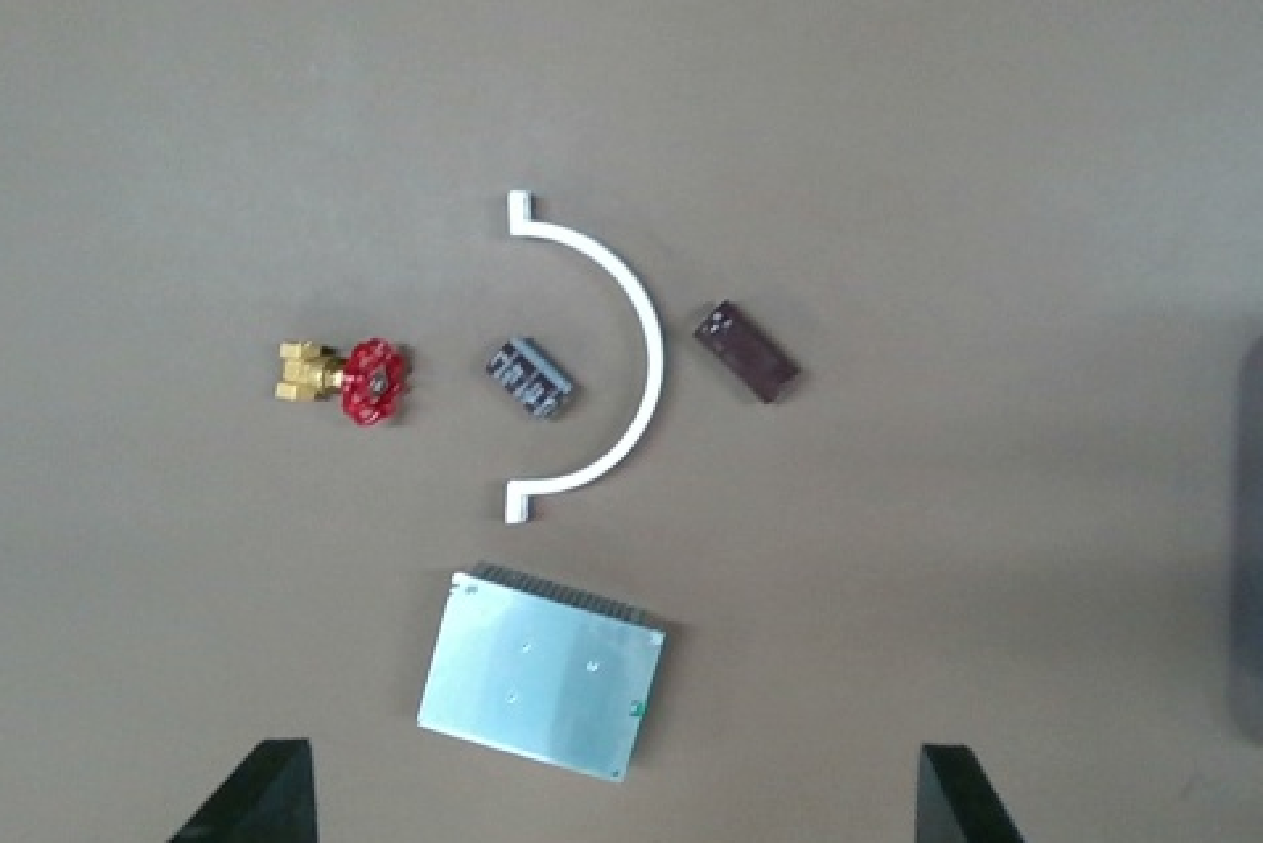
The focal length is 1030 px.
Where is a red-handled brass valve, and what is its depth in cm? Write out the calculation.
Pixel: (368, 376)
Opposite edges: (281, 381), (402, 381)
Apparent size = 402 - 281 = 121 px
Physical size: about 7.3 cm
Depth = focal length * physical size / apparent size = 1030 * 7.3 / 121 = 62.1 cm
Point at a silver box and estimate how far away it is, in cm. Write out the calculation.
Pixel: (545, 667)
Opposite edges: (440, 642), (646, 699)
Apparent size = sqrt((646 - 440)^2 + (699 - 642)^2) = 214 px
Physical size: about 12.9 cm
Depth = focal length * physical size / apparent size = 1030 * 12.9 / 214 = 62.1 cm
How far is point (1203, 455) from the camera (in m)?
0.621
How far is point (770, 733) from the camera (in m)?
0.650
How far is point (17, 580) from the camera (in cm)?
66.1
